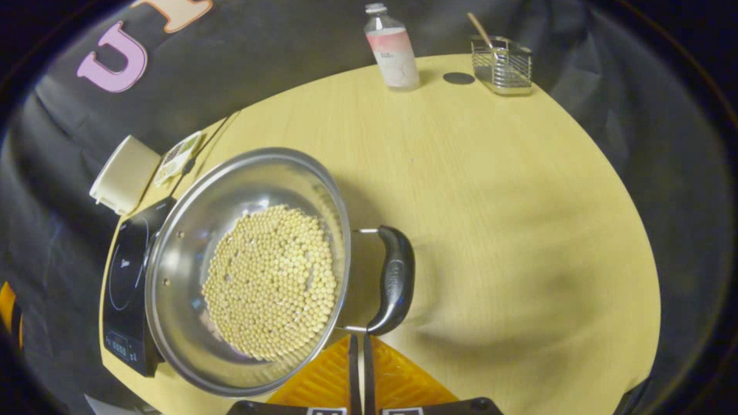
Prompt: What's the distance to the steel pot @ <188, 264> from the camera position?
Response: about 0.254 meters

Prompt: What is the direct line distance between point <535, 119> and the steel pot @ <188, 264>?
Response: about 0.511 meters

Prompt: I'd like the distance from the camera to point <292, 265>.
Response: about 0.235 meters

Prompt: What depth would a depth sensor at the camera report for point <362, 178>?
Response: about 0.279 meters

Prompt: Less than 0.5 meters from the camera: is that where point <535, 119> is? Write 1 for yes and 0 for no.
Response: 1

